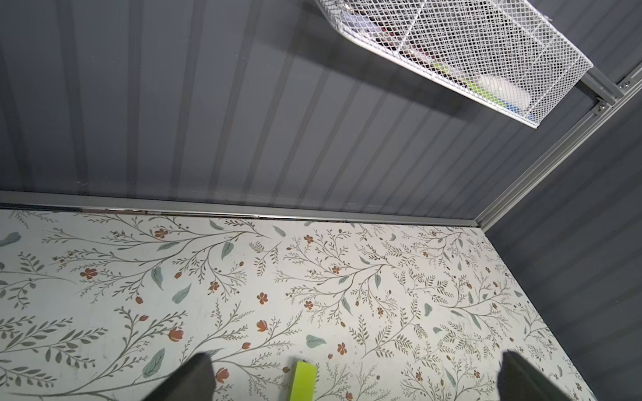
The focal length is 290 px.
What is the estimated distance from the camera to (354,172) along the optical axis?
0.606 metres

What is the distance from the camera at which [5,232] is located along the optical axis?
391 millimetres

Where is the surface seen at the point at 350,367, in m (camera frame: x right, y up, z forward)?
(0.046, -0.234, 0.439)

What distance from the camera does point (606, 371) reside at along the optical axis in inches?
24.68

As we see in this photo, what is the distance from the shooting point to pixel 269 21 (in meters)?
0.368

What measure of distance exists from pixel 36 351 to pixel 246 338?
8.09 inches

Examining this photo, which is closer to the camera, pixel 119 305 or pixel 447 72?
pixel 447 72

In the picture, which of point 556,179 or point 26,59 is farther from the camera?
point 556,179

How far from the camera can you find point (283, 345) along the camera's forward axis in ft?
1.389

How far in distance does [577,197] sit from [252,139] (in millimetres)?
813

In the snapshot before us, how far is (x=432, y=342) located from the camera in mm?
526

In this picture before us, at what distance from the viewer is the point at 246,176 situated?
543 millimetres

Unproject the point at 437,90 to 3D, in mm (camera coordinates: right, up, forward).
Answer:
(211, 186, 508)

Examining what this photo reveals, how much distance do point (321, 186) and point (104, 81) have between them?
0.364m

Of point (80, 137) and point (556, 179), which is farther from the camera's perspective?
point (556, 179)

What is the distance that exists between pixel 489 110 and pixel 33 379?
2.487ft

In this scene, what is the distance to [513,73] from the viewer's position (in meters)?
0.392

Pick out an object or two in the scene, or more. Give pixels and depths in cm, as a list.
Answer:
- lime block [302,389]: 38.2 cm
